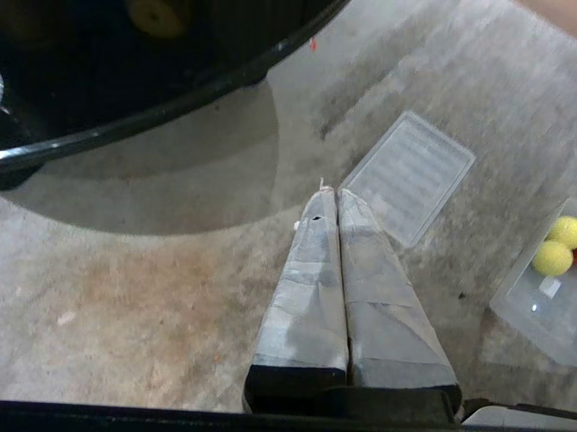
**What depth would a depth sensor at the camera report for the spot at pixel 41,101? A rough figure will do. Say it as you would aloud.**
twenty-nine centimetres

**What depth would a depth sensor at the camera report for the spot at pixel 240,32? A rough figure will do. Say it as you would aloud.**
thirty-three centimetres

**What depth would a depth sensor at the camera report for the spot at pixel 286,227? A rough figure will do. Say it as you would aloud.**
seventy-four centimetres

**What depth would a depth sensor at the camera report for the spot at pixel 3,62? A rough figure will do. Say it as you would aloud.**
thirty centimetres

